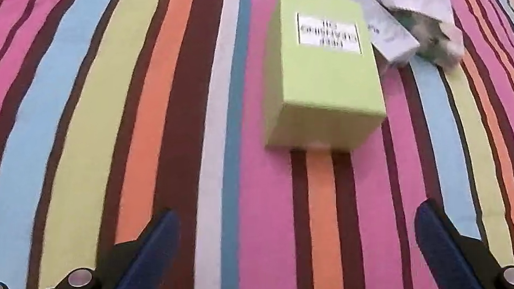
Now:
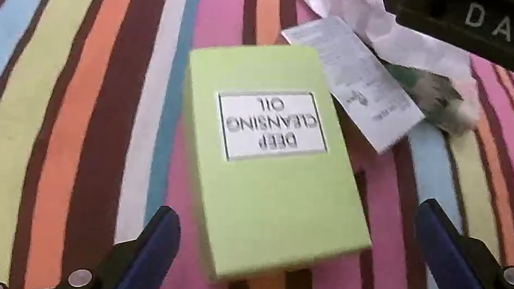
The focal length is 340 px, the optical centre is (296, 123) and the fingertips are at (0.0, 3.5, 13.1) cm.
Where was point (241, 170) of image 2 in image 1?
[308, 51]
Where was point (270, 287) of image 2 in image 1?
[321, 161]
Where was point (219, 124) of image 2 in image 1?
[296, 28]
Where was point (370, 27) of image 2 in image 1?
out of view
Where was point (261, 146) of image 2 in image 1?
[321, 43]
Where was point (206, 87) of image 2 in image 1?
[289, 8]
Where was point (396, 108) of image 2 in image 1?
[399, 36]
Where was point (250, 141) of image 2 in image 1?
[314, 39]
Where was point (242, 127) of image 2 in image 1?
[310, 32]
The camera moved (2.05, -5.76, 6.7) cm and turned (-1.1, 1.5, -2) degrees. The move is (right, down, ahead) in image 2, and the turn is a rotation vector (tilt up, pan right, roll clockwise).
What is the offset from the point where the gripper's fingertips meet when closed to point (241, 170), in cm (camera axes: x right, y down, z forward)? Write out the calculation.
In image 1: (308, 51)
Lens distortion: small
With the camera's turn undone = (308, 51) rotated by (1.1, -1.5, 2) degrees = (302, 45)
Shift in y = 45 - 170 = -125 px
Pixels from centre = 45 - 123 = -78 px
Depth = (focal length × move down - pixels from centre × move ahead) / shift = (340 × (-5.76) - (-78) × 6.7) / (-125) = (-1958.4 - (-522.6)) / (-125) = -1435.8 / (-125) = 11.5 cm
Right of the camera = (x - centre x) × depth / focal length = (241 - 296) × 11.5 / 340 = -1.9 cm
Down from the camera = (y - centre y) × depth / focal length = (170 - 123) × 11.5 / 340 = 1.6 cm
Offset = (right, down, depth) - fingertips = (-1.9, 1.6, 11.5) - (0.0, 3.5, 13.1) = (-1.9, -1.9, -1.6) cm
Between the fingers? no
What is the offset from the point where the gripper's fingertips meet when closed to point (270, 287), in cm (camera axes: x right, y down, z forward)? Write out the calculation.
In image 1: (321, 161)
Lens distortion: too large to triangulate
Depth by eye ≈ 13.8 cm
Right of the camera ≈ -1.1 cm
Down from the camera ≈ 7.3 cm
Offset = (right, down, depth) - fingertips = (-1.1, 7.3, 13.8) - (0.0, 3.5, 13.1) = (-1.1, 3.8, 0.7) cm
Between the fingers? no
